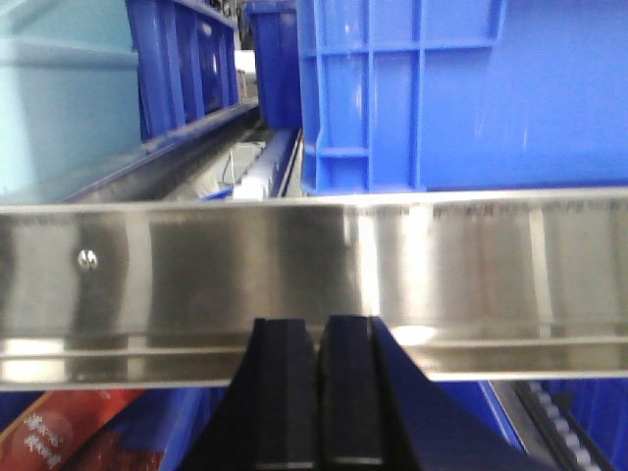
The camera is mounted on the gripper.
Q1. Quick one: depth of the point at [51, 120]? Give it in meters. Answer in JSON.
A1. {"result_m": 0.341}

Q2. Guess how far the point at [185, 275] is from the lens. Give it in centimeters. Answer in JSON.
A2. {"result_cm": 23.2}

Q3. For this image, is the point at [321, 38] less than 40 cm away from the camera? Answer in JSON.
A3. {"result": true}

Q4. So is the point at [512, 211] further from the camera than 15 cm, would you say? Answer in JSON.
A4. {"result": true}

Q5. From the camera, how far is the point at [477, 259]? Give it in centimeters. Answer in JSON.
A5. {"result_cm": 23.4}

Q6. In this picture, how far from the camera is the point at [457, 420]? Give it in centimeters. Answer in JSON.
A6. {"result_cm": 7.5}

